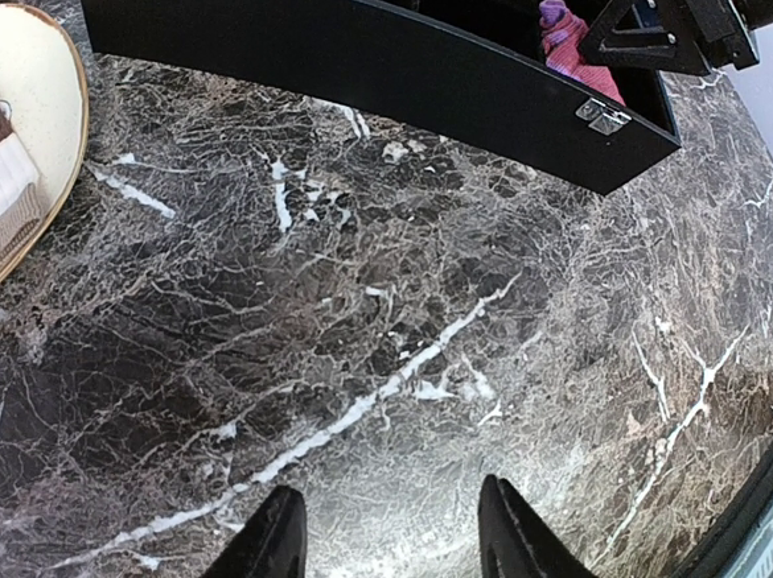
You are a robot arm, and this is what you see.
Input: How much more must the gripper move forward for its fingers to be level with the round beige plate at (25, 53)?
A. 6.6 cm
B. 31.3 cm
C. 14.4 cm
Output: C. 14.4 cm
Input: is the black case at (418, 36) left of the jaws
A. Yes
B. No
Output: B. No
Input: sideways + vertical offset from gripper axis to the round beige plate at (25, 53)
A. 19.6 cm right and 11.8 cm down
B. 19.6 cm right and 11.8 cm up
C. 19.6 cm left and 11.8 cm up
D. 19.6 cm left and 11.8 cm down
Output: C. 19.6 cm left and 11.8 cm up
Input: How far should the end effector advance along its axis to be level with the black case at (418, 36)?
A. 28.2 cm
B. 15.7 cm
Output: B. 15.7 cm
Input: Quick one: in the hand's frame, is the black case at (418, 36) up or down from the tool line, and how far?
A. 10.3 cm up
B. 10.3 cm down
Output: A. 10.3 cm up
